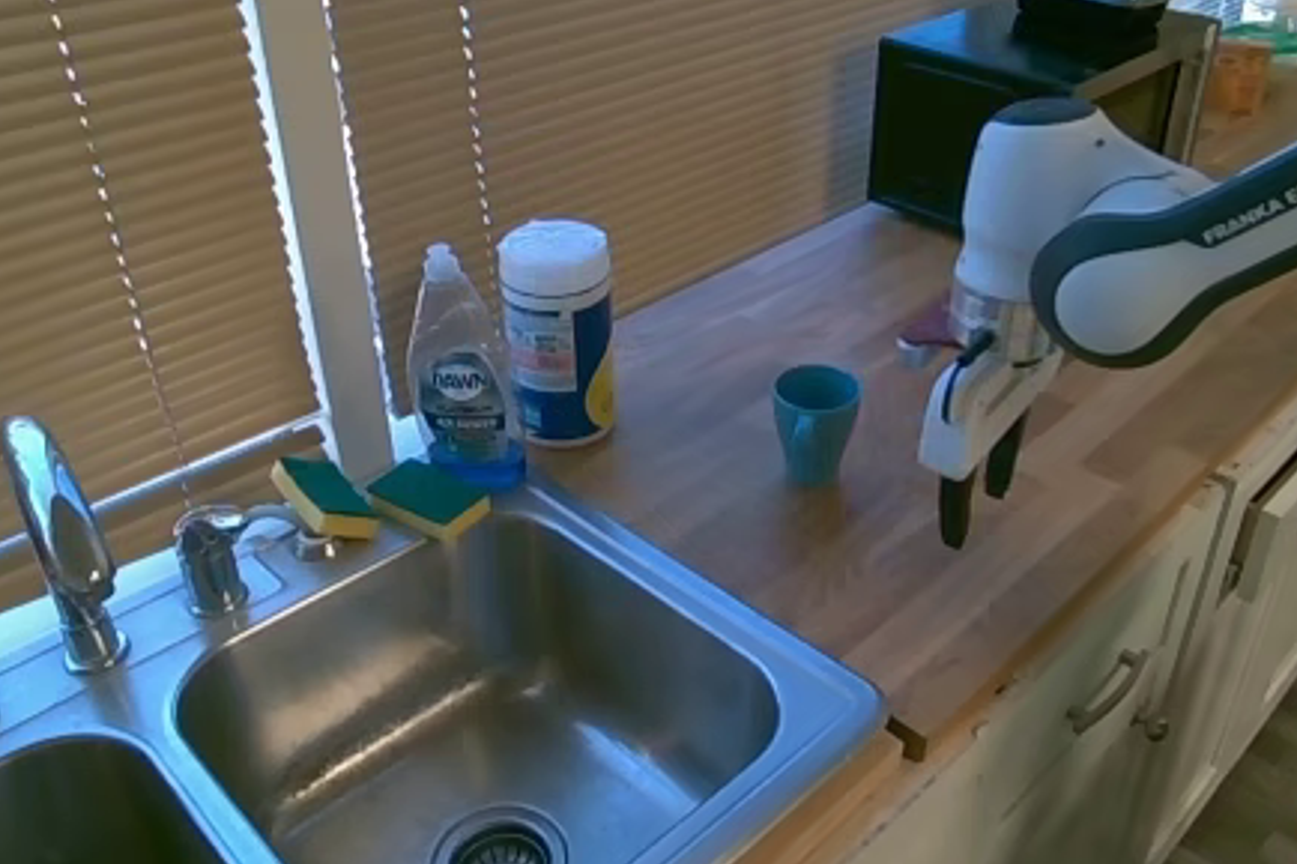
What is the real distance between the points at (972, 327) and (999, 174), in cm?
11.8
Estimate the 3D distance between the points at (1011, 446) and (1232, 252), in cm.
33.6
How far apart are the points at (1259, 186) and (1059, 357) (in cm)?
32.7
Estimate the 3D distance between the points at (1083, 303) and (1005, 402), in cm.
18.7
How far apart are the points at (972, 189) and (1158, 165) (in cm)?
12.0
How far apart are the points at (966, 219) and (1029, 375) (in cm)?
15.2
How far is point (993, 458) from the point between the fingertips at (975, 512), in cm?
5.0
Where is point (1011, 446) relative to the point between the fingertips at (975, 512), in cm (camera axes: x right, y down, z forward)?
3.0, -5.5, 0.0
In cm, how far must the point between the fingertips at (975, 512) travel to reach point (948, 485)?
8.3
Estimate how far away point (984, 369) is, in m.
0.866
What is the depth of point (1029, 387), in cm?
94.6
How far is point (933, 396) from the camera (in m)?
0.861
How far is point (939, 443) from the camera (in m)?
0.867
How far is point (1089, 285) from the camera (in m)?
0.727
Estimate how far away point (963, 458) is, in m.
0.867
